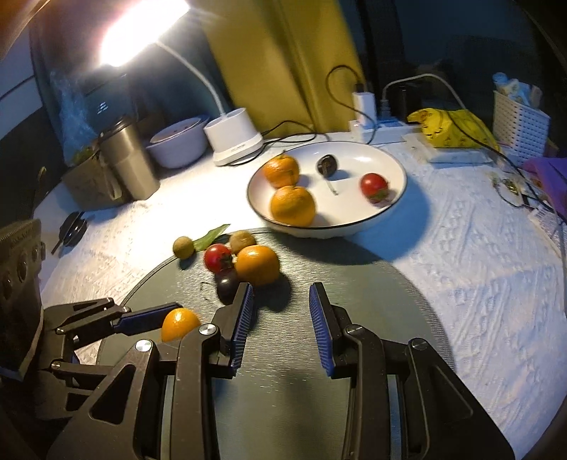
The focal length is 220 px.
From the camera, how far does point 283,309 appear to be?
0.16 m

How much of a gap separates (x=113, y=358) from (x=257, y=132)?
1.447 ft

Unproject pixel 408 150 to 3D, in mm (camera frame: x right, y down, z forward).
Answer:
(198, -126, 282)

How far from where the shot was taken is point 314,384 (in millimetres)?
111

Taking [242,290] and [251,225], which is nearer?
[242,290]

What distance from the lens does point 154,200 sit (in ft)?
1.14

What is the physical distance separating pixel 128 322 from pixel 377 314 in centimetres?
18.2

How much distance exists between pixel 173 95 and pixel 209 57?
0.15m

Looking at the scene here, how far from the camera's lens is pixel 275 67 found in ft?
0.98

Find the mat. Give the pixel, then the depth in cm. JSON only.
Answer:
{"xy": [354, 283], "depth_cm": 15.7}

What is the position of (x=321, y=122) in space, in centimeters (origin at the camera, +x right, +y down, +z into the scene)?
(7.9, -21.3, 38.4)

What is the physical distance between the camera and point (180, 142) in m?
0.36

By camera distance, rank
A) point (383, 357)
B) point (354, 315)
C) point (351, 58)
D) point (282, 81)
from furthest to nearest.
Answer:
point (282, 81)
point (351, 58)
point (354, 315)
point (383, 357)

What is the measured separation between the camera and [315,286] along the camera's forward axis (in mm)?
115

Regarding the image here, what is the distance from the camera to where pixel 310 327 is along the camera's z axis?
141 mm

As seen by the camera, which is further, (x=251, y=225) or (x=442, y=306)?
(x=251, y=225)

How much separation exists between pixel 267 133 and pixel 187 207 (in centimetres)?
23.0

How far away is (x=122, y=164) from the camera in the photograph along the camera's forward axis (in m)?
0.30
